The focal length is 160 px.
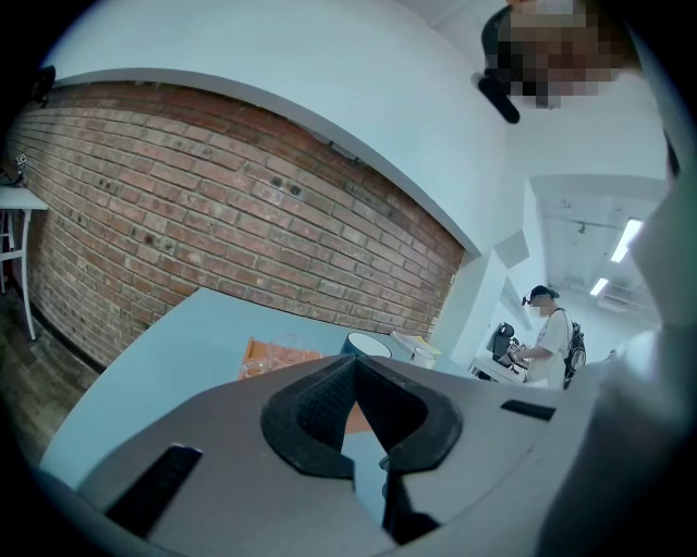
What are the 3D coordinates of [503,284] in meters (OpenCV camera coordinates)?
(1.133, 0.055, 0.972)

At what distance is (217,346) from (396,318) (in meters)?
0.770

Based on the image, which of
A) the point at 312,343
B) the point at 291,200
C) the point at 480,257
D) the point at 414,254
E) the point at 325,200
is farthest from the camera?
the point at 480,257

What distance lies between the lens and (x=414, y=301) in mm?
865

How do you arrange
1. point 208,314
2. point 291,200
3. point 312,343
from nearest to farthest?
point 208,314 → point 312,343 → point 291,200

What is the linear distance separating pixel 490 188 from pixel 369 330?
1.140 metres

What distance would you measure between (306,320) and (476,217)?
39.81 inches

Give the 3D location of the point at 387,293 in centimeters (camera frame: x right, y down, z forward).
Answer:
(16.8, 7.7, 77.4)

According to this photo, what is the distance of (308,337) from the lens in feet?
1.628

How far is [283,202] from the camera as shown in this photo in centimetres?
51.6

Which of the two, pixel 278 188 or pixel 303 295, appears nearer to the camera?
pixel 278 188

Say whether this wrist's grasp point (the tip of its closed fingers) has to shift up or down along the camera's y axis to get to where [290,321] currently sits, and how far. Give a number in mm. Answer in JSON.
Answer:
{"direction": "down", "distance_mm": 102}

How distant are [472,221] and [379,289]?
630mm

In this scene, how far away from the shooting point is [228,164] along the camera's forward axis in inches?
16.06

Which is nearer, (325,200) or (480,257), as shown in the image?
(325,200)

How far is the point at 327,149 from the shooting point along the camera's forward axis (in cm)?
52.6

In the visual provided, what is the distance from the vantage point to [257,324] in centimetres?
43.2

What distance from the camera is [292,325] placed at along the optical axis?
20.73 inches

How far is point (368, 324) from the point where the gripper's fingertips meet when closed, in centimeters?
68.6

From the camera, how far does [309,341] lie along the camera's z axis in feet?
1.579

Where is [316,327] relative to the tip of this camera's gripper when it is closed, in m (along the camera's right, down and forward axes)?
(-0.141, 0.136, 0.479)

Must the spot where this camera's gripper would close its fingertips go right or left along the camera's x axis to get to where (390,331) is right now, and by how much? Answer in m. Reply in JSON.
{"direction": "right", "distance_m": 0.196}

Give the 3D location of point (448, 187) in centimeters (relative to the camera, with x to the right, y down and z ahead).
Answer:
(43.4, -40.7, 62.8)

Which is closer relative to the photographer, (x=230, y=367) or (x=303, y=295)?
(x=230, y=367)

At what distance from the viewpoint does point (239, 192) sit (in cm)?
44.7

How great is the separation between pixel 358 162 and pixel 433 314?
0.944 m

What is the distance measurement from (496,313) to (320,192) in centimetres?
215.7
